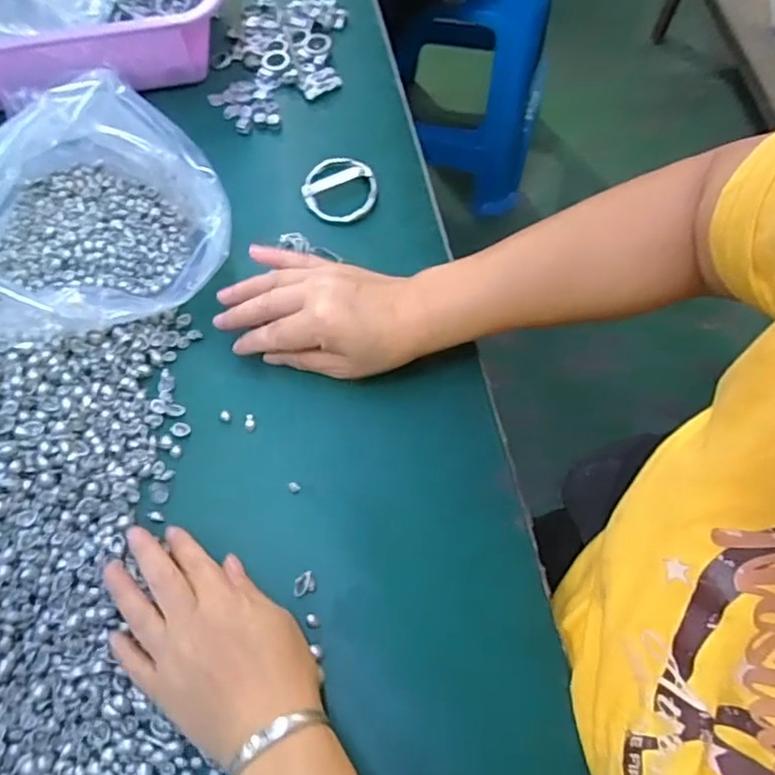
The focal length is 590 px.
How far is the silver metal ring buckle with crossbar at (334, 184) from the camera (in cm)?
49.2
